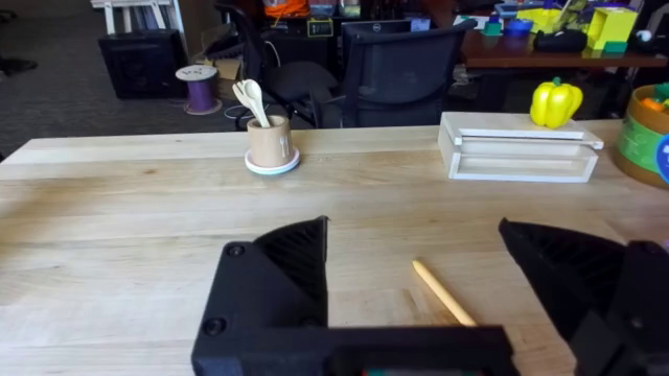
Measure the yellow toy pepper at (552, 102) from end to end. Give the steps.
True size ~ 5.8 cm
Edge pixels: (535, 90), (571, 116)
Size in the image = sqrt((571 - 535)**2 + (116 - 90)**2) = 44 px
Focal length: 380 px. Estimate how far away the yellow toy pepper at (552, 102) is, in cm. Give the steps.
Distance from the camera = focal length * true size / size in the image = 380 * 5.8 / 44 = 50.1 cm
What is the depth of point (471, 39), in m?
1.559
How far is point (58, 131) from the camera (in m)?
2.415
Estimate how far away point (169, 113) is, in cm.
258.8
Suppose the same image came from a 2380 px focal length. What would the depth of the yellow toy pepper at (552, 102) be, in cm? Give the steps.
Distance from the camera = focal length * true size / size in the image = 2380 * 5.8 / 44 = 313.7 cm
